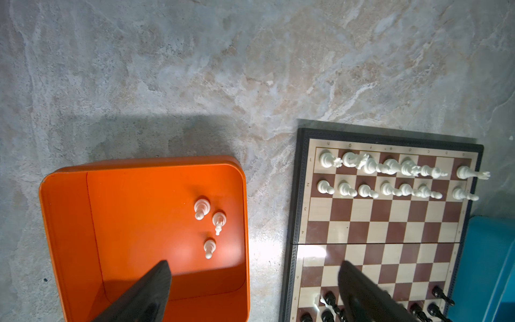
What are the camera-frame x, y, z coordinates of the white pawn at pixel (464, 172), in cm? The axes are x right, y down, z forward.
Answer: (30.6, 0.9, 26.3)
